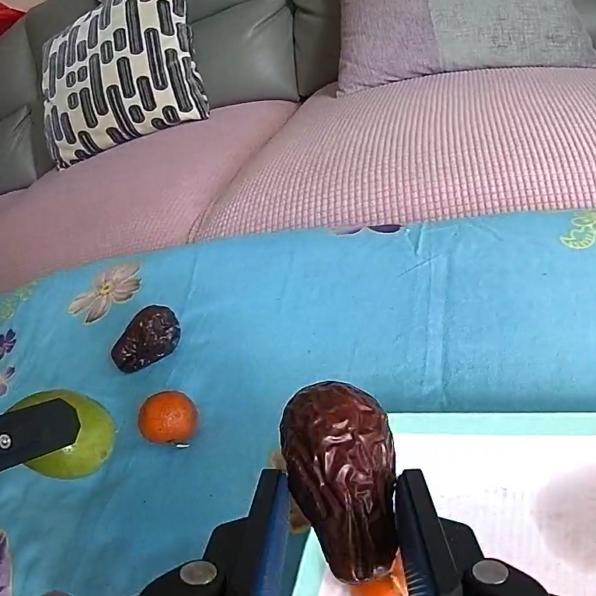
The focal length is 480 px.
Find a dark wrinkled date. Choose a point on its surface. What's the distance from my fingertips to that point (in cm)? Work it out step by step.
Where the fingertips would meet: pixel (340, 492), depth ≈ 12.9 cm
Dark wrinkled date: pixel (336, 438), depth ≈ 11.5 cm
Forward = object depth − fingertip depth = 11.5 − 12.9 = -1.4 cm
Right of the fingertips ≈ -0.1 cm
Down from the fingertips ≈ -1.8 cm
Distance = √(forward² + right² + down²) = √((-1.4)² + (-0.1)² + (-1.8)²) = 2.3 cm
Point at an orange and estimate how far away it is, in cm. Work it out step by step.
Location: (168, 414)
Edges: (167, 391), (167, 444)
Span in the image = 444 − 391 = 53 px
Physical span ≈ 3.0 cm
Distance = focal length × physical span ÷ span in the image = 480 × 3.0 ÷ 53 = 27.2 cm
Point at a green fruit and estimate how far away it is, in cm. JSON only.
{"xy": [86, 456], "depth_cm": 17.7}
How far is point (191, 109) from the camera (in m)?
0.757
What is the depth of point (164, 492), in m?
0.251
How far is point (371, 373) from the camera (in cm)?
27.1
